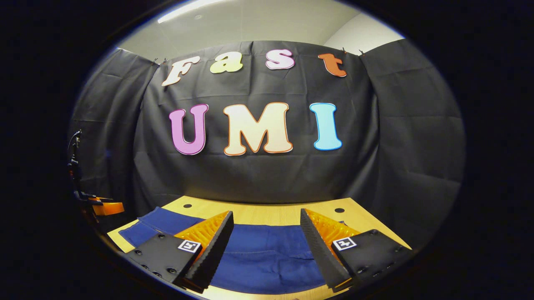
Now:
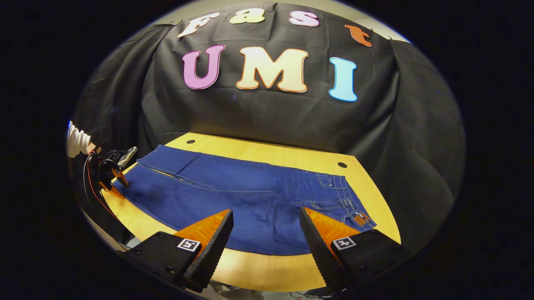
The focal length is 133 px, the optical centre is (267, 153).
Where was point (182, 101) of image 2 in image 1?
[173, 164]
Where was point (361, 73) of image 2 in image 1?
[341, 113]
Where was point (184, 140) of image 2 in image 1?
[181, 204]
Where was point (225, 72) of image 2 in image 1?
[211, 137]
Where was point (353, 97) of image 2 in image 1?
[338, 143]
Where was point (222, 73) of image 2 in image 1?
[209, 137]
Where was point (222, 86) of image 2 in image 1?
[210, 153]
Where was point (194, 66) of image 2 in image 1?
[181, 128]
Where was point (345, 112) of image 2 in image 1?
[333, 160]
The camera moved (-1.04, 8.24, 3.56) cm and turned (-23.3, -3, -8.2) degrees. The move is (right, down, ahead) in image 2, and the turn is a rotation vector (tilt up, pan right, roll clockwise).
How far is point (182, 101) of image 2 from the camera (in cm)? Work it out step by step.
Same point in image 1: (173, 164)
Lens distortion: too large to triangulate
Depth by eye ≈ 63.2 cm
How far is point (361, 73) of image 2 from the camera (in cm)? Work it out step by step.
Same point in image 1: (341, 113)
Lens distortion: too large to triangulate
Depth by eye ≈ 47.0 cm
